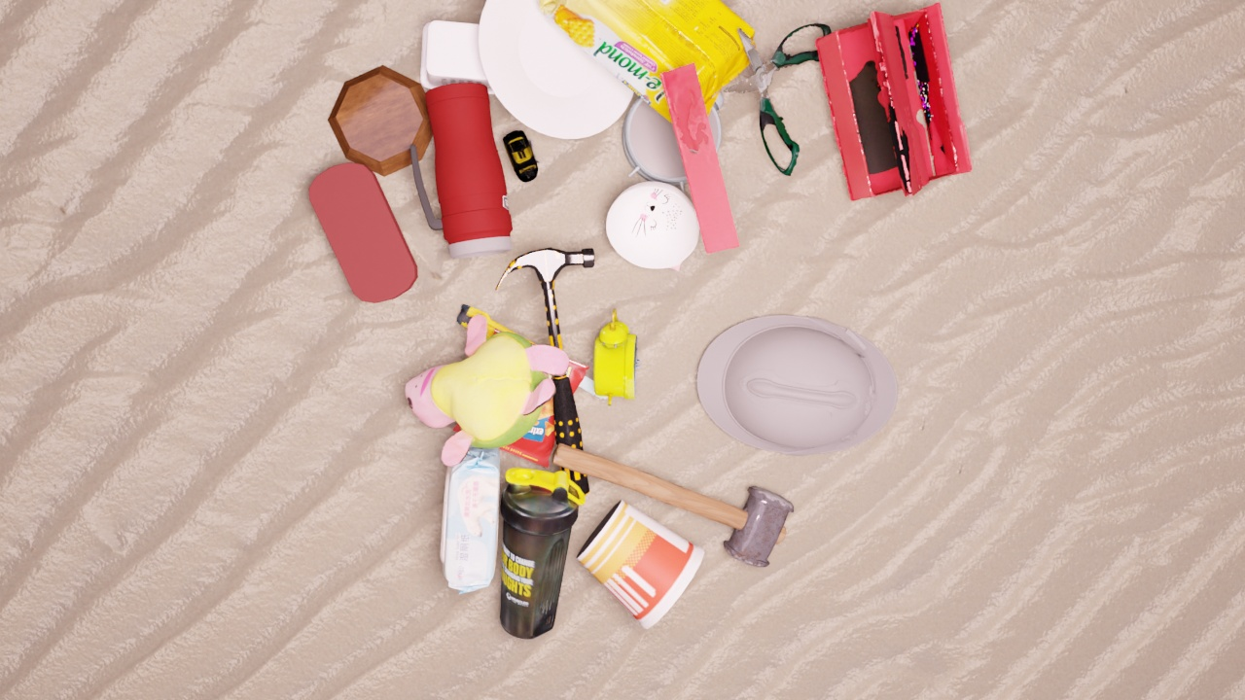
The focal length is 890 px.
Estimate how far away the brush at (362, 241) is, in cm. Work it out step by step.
Edges: (332, 166), (393, 298)
True size across the line of sight: about 18.0 cm
Size in pixels = sqrt((393 - 332)^2 + (298 - 166)^2) = 145 px
Depth = focal length * true size / size in pixels = 890 * 18.0 / 145 = 110.5 cm
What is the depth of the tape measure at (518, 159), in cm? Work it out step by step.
Edges: (512, 131), (532, 181)
True size across the line of sight: about 6.6 cm
Size in pixels = sqrt((532 - 512)^2 + (181 - 131)^2) = 54 px
Depth = focal length * true size / size in pixels = 890 * 6.6 / 54 = 108.8 cm
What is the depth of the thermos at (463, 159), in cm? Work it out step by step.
Edges: (454, 83), (479, 255)
True size across the line of sight: about 21.1 cm
Size in pixels = sqrt((479 - 454)^2 + (255 - 83)^2) = 174 px
Depth = focal length * true size / size in pixels = 890 * 21.1 / 174 = 107.9 cm
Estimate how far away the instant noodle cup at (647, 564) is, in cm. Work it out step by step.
Edges: (594, 530), (682, 594)
True size across the line of sight: about 13.8 cm
Size in pixels = sqrt((682 - 594)^2 + (594 - 530)^2) = 109 px
Depth = focal length * true size / size in pixels = 890 * 13.8 / 109 = 112.7 cm
